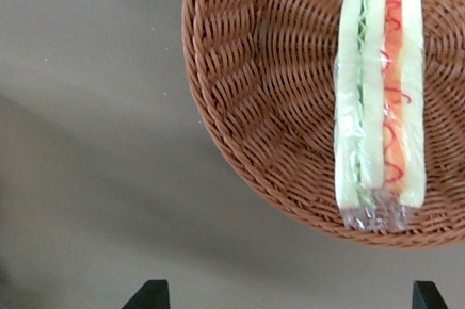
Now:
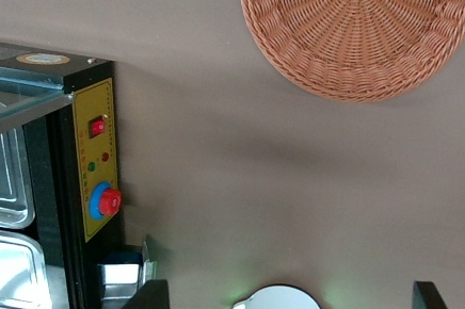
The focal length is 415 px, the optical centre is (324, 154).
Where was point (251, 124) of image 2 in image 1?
[189, 216]
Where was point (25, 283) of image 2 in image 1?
out of view
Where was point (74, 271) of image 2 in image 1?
out of view
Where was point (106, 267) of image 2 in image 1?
out of view
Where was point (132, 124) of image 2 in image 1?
[2, 179]
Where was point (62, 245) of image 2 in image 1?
out of view
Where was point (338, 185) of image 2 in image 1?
out of view
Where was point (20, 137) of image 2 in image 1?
out of view
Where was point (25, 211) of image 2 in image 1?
out of view
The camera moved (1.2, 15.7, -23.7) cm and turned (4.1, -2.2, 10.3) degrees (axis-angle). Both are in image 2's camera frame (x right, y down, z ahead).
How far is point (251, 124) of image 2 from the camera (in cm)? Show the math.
Same point in image 1: (189, 216)
Lens distortion: small
Corrected for the turn = (189, 216) rotated by (-4.1, 2.2, -10.3) degrees = (220, 268)
Shift in y = 268 - 124 = 144 px
Pixels from centre = 268 - 154 = 114 px
Depth = (focal length * move down - pixels from centre * move ahead) / shift = (415 * 15.7 - 114 * (-23.7)) / 144 = (6515.5 - (-2701.8)) / 144 = 9217.3 / 144 = 64.0 cm
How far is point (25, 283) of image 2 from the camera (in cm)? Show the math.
Same point in image 1: out of view, so can't triangulate
Depth by eye ~ 65.8 cm
